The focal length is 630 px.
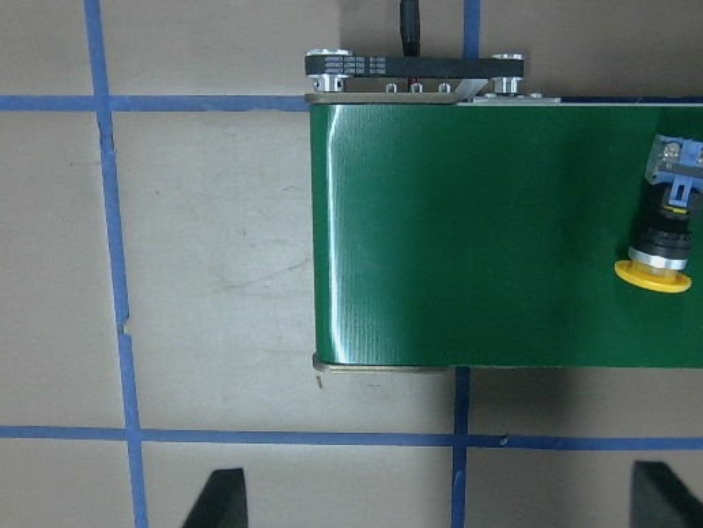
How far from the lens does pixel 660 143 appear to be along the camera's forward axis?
1.071ft

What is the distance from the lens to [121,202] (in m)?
0.434

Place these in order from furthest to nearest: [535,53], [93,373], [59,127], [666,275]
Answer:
[93,373]
[59,127]
[535,53]
[666,275]

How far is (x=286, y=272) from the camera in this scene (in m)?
0.437

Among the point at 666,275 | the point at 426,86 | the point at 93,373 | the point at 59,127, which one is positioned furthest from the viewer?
the point at 93,373

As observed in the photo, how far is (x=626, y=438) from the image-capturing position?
448 millimetres

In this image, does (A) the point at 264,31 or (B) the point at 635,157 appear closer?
(B) the point at 635,157

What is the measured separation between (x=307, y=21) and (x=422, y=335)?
207 millimetres

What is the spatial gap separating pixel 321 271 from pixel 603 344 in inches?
6.57

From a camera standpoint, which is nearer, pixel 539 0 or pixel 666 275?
pixel 666 275

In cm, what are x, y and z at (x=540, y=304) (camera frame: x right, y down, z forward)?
(10.8, 2.3, 35.4)

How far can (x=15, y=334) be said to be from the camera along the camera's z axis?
46.4 centimetres

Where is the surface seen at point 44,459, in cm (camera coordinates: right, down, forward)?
(-23.0, 14.6, 48.8)

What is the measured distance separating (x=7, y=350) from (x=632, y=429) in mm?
454

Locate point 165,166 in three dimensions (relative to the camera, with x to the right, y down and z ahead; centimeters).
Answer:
(-12.4, -6.5, 42.5)

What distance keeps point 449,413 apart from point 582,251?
0.549 ft

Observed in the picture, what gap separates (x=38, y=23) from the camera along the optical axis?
1.339 feet

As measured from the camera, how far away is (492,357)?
14.23 inches

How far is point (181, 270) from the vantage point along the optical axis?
443mm

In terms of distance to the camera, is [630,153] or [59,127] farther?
[59,127]

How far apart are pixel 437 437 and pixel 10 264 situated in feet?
1.066

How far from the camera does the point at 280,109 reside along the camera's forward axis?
40.9 centimetres

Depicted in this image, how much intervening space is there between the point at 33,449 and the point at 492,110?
41.3 centimetres
